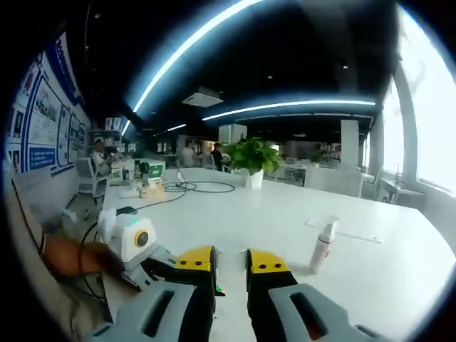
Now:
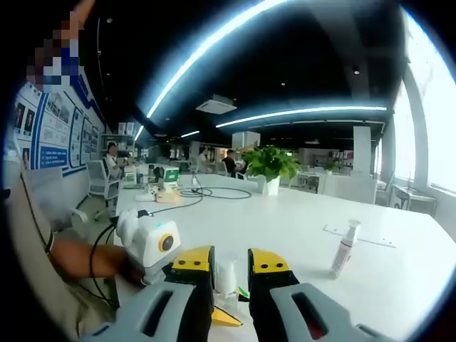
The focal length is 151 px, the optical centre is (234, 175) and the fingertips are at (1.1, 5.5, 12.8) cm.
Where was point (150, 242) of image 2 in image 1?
[126, 238]
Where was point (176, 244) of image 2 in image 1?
[151, 240]
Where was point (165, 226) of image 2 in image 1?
[140, 223]
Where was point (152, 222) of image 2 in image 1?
[129, 219]
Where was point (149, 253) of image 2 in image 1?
[126, 249]
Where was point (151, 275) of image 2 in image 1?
[130, 270]
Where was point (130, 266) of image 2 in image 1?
[112, 262]
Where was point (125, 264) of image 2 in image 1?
[108, 261]
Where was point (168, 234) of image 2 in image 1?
[142, 230]
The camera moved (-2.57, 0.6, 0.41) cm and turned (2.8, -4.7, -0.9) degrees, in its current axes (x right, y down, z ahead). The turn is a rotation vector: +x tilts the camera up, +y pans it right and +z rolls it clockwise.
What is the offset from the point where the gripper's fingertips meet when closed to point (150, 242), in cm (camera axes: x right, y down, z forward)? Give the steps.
Same point in image 1: (126, 238)
Lens distortion: too large to triangulate
Depth by eye ≈ 14.0 cm
Right of the camera ≈ -9.5 cm
Down from the camera ≈ 7.6 cm
Offset = (right, down, depth) - fingertips = (-9.5, 7.6, 14.0) - (1.1, 5.5, 12.8) = (-10.6, 2.1, 1.2) cm
Between the fingers? no
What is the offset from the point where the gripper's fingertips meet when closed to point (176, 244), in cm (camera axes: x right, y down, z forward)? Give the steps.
Same point in image 1: (151, 240)
Lens distortion: too large to triangulate
Depth by eye ≈ 18.7 cm
Right of the camera ≈ -8.2 cm
Down from the camera ≈ 9.8 cm
Offset = (right, down, depth) - fingertips = (-8.2, 9.8, 18.7) - (1.1, 5.5, 12.8) = (-9.3, 4.3, 5.9) cm
Between the fingers? no
